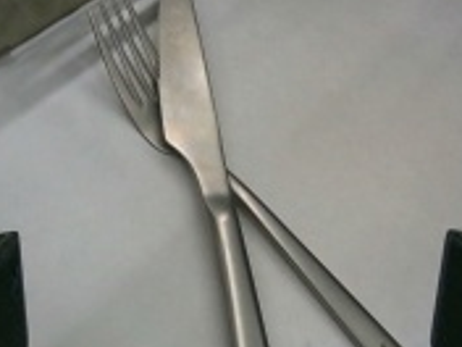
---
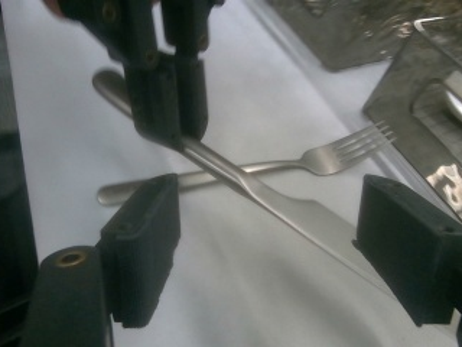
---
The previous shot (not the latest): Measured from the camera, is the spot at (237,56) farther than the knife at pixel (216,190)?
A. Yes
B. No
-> A
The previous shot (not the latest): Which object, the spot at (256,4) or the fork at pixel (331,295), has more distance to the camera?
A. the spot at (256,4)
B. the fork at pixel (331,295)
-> A
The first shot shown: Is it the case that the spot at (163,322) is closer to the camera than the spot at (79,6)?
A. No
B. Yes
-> B
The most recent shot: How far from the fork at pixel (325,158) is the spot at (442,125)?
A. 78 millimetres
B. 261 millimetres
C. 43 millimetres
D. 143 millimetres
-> A
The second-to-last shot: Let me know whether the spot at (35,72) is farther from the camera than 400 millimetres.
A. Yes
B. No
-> B
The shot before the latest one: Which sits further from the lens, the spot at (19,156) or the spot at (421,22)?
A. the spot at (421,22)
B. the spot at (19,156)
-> A
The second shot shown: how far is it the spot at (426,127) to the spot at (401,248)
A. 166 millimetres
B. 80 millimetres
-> A
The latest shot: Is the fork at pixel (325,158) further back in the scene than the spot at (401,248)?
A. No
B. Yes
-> B
